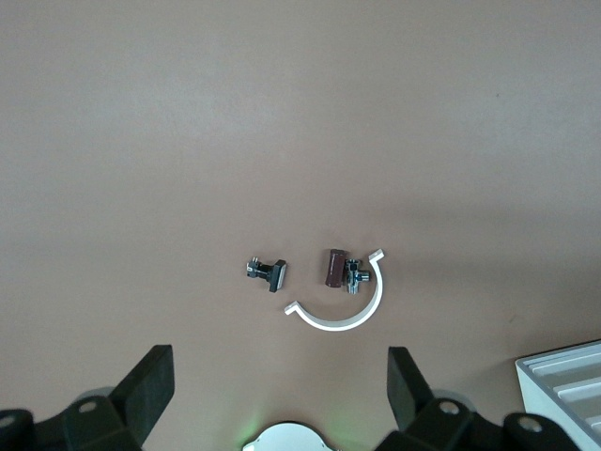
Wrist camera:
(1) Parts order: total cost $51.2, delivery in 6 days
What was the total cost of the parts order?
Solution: $51.2
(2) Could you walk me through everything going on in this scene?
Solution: A few small parts lie on a plain beige surface: a curved white piece, a dark brown piece and two dark pieces with shiny parts. Black gripper fingers reach in from the bottom corners, with a rounded white object between them. Part of a pale container with a ridged inside shows at the lower right.
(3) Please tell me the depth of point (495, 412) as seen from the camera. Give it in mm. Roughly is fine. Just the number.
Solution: 683
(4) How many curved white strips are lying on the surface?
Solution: Just one
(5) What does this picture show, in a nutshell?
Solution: It shows a robot gripper's view of a few small parts scattered on a beige surface, next to the corner of a pale container.
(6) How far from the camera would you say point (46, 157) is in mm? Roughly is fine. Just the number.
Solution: 610
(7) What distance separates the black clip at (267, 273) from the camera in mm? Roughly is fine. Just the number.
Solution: 618
